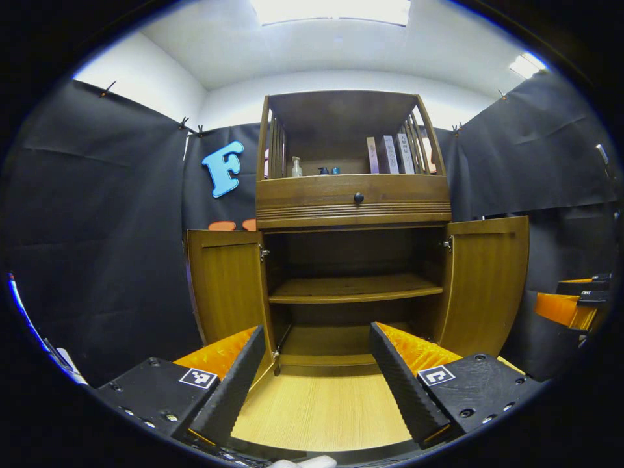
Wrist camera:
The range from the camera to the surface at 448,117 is 104.5 cm.
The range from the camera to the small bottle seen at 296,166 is 84.1 cm.
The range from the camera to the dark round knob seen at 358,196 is 49.6 cm.
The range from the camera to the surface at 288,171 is 88.8 cm.
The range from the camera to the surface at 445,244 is 48.2 cm.
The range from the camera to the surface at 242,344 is 11.7 cm.
